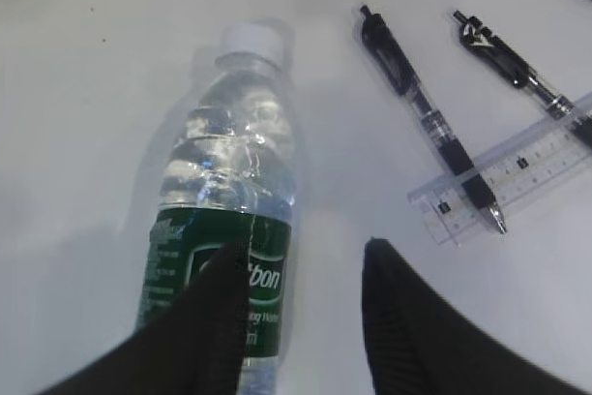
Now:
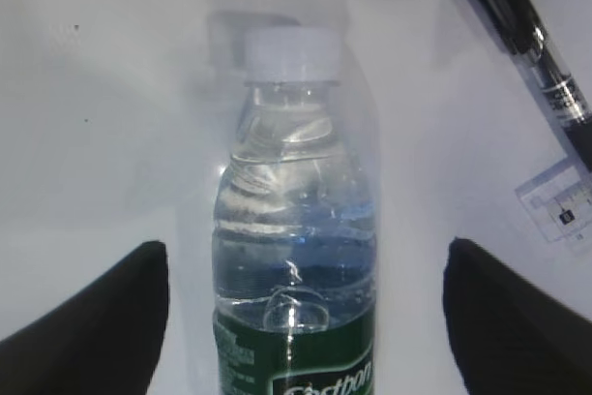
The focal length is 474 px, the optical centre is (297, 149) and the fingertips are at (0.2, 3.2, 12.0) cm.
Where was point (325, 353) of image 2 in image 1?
[243, 232]
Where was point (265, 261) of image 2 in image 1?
[208, 154]
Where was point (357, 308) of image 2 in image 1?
[278, 210]
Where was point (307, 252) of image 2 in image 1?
[242, 152]
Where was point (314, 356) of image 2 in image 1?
[234, 232]
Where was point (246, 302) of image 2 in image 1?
[185, 187]
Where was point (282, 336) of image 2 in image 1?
[210, 211]
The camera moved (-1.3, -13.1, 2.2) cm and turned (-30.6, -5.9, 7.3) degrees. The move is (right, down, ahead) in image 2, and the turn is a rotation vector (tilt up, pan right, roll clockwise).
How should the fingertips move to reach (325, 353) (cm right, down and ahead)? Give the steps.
Match in image 1: (243, 232)
Lens distortion: small
Corrected for the turn = (243, 232) rotated by (30.6, 5.9, -7.3) degrees = (286, -26)
Shift in y = -26 - 353 = -379 px
Pixels from centre = -26 - 149 = -175 px
Depth = (focal length * move down - pixels from centre * move ahead) / shift = (474 * (-13.1) - (-175) * 2.2) / (-379) = (-6209.4 - (-385)) / (-379) = -5824.4 / (-379) = 15.4 cm
Right of the camera = (x - centre x) * depth / focal length = (325 - 297) * 15.4 / 474 = 0.9 cm
Down from the camera = (y - centre y) * depth / focal length = (353 - 149) * 15.4 / 474 = 6.6 cm
Offset = (right, down, depth) - fingertips = (0.9, 6.6, 15.4) - (0.2, 3.2, 12.0) = (0.7, 3.4, 3.4) cm
Is that point where the fingertips would close? no
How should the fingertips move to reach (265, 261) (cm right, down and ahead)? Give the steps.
Match in image 1: (208, 154)
Lens distortion: small
Corrected for the turn = (208, 154) rotated by (30.6, 5.9, -7.3) degrees = (233, -111)
Shift in y = -111 - 261 = -372 px
Pixels from centre = -111 - 149 = -260 px
Depth = (focal length * move down - pixels from centre * move ahead) / shift = (474 * (-13.1) - (-260) * 2.2) / (-372) = (-6209.4 - (-572)) / (-372) = -5637.4 / (-372) = 15.2 cm
Right of the camera = (x - centre x) * depth / focal length = (265 - 297) * 15.2 / 474 = -1.0 cm
Down from the camera = (y - centre y) * depth / focal length = (261 - 149) * 15.2 / 474 = 3.6 cm
Offset = (right, down, depth) - fingertips = (-1.0, 3.6, 15.2) - (0.2, 3.2, 12.0) = (-1.2, 0.4, 3.2) cm
Is that point where the fingertips would close? no
